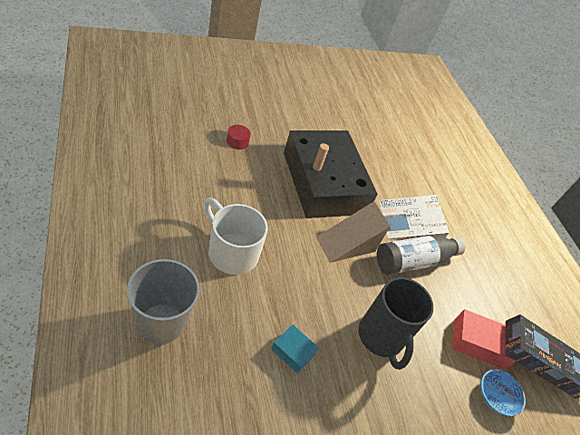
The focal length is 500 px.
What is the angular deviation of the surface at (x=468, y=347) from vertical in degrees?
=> 1 deg
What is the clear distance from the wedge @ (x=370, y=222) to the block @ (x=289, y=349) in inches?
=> 5.6 inches
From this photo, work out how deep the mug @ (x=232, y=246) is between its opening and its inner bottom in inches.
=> 2.7 inches
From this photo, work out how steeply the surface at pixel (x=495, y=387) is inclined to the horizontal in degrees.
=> 0 deg
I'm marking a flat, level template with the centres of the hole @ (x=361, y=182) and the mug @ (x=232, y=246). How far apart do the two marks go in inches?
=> 9.6 inches
